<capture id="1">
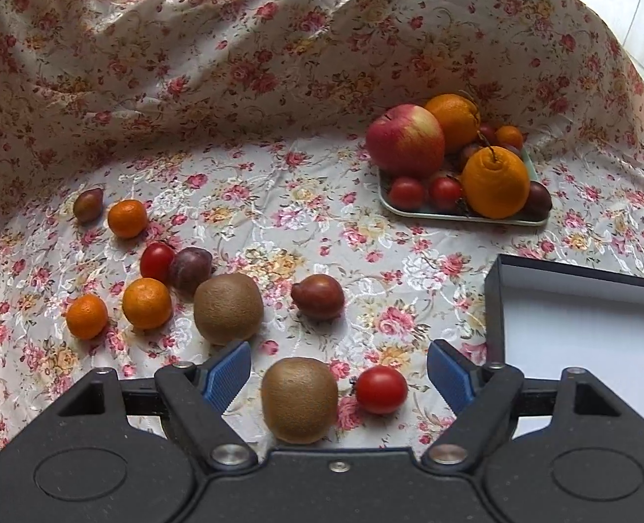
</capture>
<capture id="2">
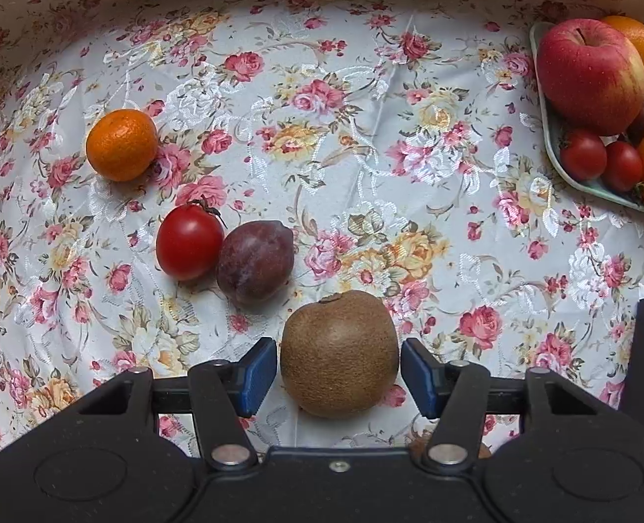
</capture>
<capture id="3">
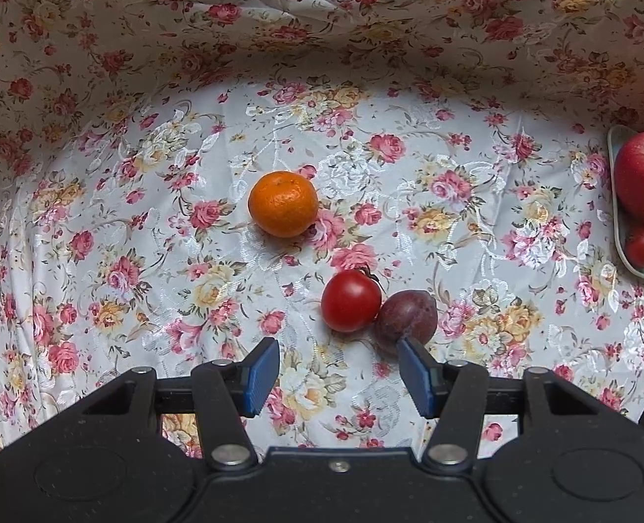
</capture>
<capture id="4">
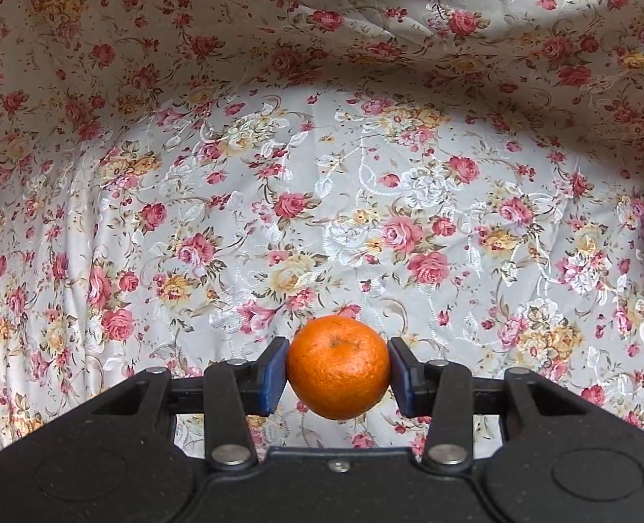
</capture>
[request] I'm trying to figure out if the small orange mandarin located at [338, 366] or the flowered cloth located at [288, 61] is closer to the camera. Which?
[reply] small orange mandarin
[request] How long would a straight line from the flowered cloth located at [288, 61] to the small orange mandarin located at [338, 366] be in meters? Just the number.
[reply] 0.301
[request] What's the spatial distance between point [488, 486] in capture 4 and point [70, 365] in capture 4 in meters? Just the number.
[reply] 0.303
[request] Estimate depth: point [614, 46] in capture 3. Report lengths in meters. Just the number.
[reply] 0.183
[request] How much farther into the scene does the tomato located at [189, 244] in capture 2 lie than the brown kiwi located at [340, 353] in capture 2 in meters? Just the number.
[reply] 0.029
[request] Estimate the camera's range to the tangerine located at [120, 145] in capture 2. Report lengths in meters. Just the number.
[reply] 0.165
